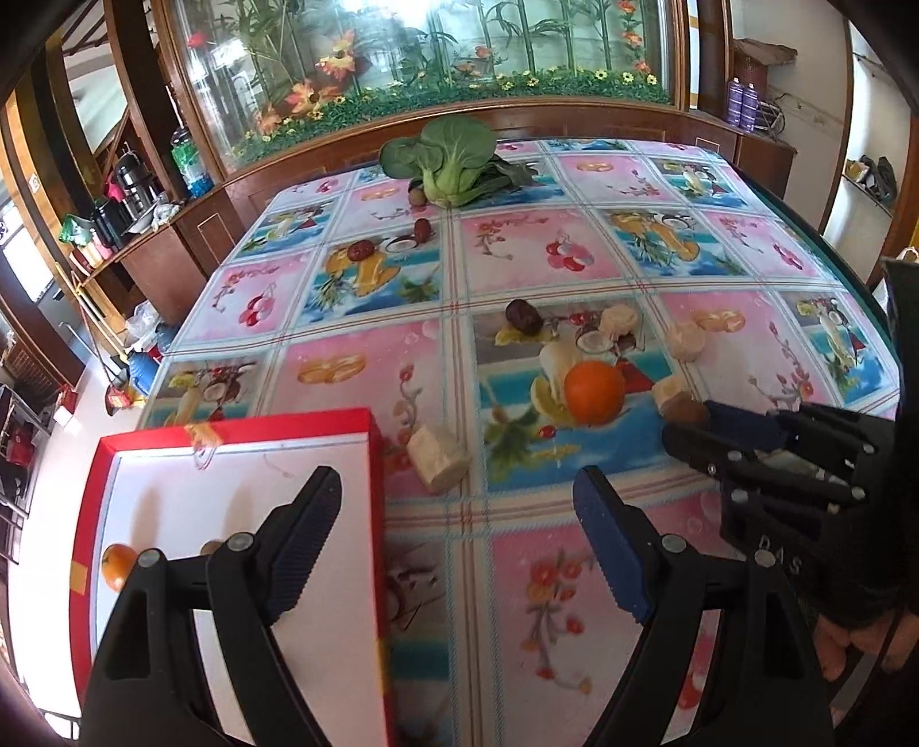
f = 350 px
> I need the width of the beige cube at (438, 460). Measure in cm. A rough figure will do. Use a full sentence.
The true width of the beige cube at (438, 460) is 3 centimeters.
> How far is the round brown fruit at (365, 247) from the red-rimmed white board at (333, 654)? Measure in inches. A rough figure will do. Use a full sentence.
Between the round brown fruit at (365, 247) and the red-rimmed white board at (333, 654), the distance is 13 inches.
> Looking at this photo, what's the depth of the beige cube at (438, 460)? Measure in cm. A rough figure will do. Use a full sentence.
In this image, the depth of the beige cube at (438, 460) is roughly 16 centimeters.
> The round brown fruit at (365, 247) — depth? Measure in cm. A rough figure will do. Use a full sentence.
The depth of the round brown fruit at (365, 247) is 31 centimeters.
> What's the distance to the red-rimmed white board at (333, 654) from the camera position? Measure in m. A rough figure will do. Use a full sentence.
The z-distance from the camera to the red-rimmed white board at (333, 654) is 0.12 meters.
